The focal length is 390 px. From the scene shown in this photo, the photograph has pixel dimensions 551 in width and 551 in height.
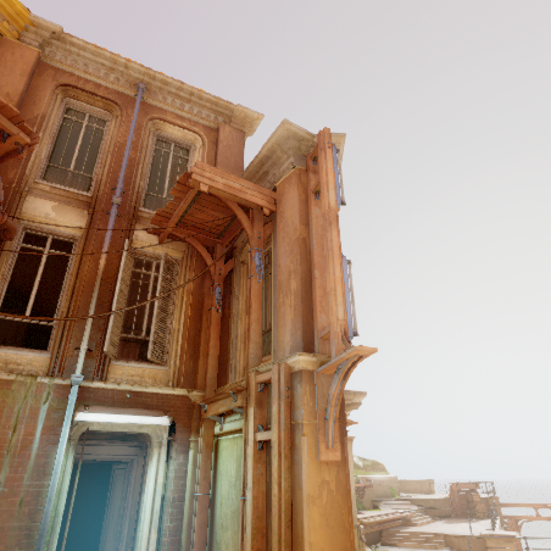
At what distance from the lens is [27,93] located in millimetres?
9366

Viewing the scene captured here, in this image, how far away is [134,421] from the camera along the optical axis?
725 centimetres

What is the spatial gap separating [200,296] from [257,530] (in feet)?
17.0

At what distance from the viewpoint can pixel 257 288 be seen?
7.36 m

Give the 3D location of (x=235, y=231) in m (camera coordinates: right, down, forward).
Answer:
(-0.91, -1.01, 8.98)

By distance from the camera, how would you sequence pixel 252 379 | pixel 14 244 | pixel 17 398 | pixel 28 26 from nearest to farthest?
pixel 252 379
pixel 17 398
pixel 14 244
pixel 28 26

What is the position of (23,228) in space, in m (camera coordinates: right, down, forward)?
(-5.32, -0.98, 8.35)

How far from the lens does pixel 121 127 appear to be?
1019 cm

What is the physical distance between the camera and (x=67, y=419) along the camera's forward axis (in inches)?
267

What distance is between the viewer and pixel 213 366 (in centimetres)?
823

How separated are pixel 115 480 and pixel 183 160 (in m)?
8.76

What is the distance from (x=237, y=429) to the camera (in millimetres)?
6913

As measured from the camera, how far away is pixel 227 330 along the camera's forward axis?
8911mm

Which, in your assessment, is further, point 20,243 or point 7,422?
point 20,243

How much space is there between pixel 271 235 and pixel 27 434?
5.88 m

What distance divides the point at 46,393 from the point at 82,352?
873 mm

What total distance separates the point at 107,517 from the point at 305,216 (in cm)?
877

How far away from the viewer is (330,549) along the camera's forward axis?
4747 mm

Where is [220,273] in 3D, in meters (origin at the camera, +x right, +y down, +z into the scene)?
(-1.31, -0.04, 9.23)

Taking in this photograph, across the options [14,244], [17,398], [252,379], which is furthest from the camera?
[14,244]

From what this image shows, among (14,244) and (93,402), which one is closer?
(93,402)

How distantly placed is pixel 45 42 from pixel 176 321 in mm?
7774

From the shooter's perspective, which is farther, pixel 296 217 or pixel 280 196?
pixel 280 196
